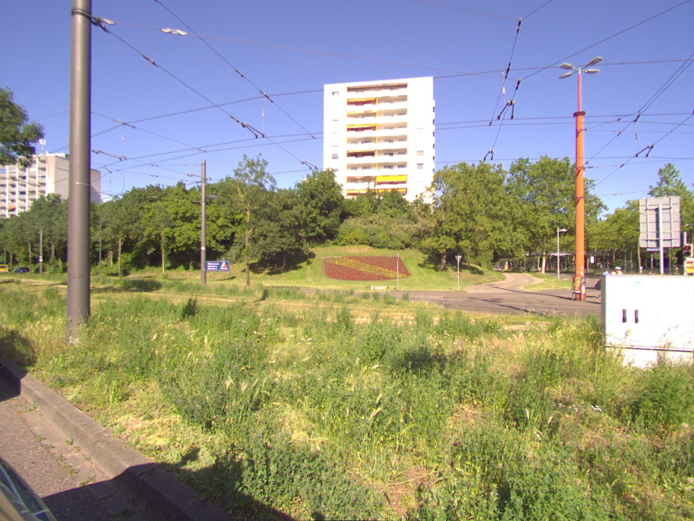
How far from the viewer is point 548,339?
862cm

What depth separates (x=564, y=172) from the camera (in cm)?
6908

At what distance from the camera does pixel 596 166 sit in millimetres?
23204

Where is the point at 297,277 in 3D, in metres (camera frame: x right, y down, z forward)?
(-5.15, 1.75, 45.50)

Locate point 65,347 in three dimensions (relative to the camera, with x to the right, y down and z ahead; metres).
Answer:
(-4.34, 1.30, 6.68)

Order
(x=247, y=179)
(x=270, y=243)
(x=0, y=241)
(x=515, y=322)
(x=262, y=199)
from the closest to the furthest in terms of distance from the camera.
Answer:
1. (x=515, y=322)
2. (x=262, y=199)
3. (x=247, y=179)
4. (x=270, y=243)
5. (x=0, y=241)

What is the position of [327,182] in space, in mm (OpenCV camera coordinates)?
(-2330, -9150, 52026)

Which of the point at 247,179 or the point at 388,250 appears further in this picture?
the point at 388,250

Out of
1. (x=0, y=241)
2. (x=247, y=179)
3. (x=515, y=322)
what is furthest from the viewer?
(x=0, y=241)

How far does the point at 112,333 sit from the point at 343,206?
169ft

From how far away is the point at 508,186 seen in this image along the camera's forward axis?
71645 millimetres

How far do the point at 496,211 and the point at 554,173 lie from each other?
36.5ft

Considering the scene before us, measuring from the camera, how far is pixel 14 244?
64298mm

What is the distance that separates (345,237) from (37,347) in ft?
157

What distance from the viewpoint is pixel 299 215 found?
4481 cm

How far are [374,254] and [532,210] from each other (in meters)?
33.8

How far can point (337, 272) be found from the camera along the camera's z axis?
4597 centimetres

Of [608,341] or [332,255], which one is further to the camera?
[332,255]

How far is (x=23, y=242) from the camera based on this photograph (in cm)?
6641

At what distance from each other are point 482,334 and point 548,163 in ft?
231

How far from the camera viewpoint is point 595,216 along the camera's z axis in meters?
66.1

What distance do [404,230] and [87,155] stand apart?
48933mm

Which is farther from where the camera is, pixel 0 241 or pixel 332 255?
pixel 0 241
